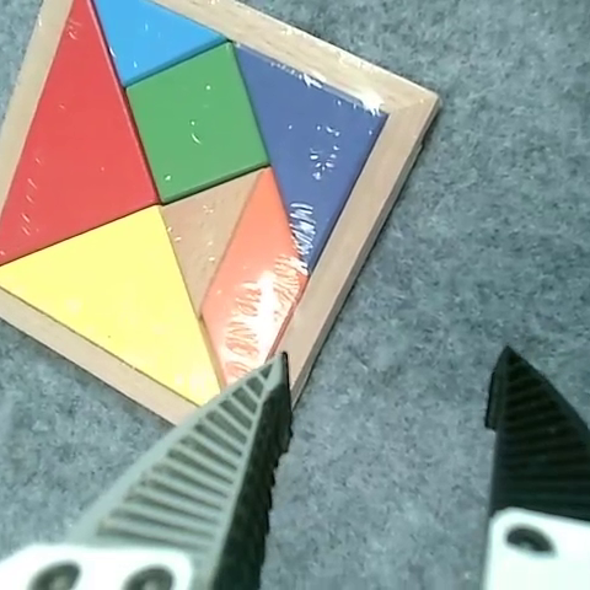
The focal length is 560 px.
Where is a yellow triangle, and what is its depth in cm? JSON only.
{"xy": [110, 283], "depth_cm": 16.5}
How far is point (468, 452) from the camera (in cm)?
15.7
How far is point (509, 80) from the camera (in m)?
0.142
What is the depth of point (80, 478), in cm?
18.8
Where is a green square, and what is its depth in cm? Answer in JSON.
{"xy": [192, 110], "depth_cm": 15.2}
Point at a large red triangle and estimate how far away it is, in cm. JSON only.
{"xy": [82, 177], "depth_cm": 16.2}
